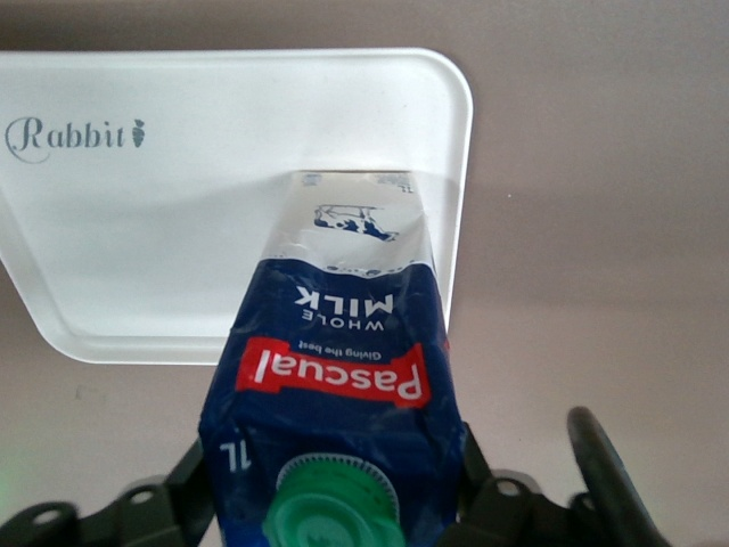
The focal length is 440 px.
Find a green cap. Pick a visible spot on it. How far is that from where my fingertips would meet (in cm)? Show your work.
Where the fingertips would meet: at (338, 435), depth ≈ 16.4 cm
Green cap: at (330, 501), depth ≈ 10.6 cm
Forward = object depth - fingertip depth = 10.6 - 16.4 = -5.8 cm
Right of the fingertips ≈ 0.2 cm
Down from the fingertips ≈ -0.5 cm
Total distance = sqrt(forward^2 + right^2 + down^2) = sqrt((-5.8)^2 + 0.2^2 + (-0.5)^2) = 5.8 cm
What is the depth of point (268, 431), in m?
0.11
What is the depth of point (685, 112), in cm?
24.8
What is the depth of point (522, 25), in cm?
22.6
